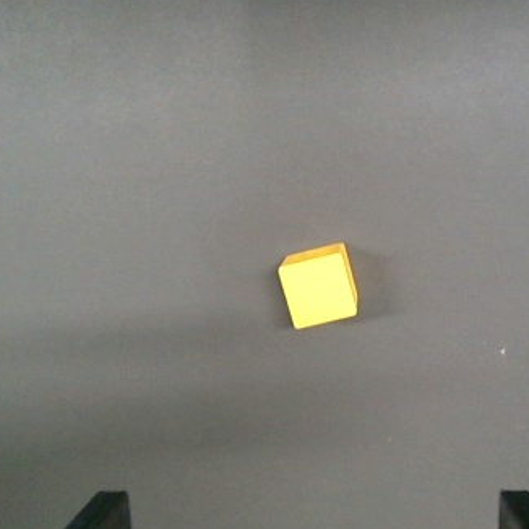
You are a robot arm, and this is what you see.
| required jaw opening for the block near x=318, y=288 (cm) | 5.4 |
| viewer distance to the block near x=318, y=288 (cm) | 47.4 |
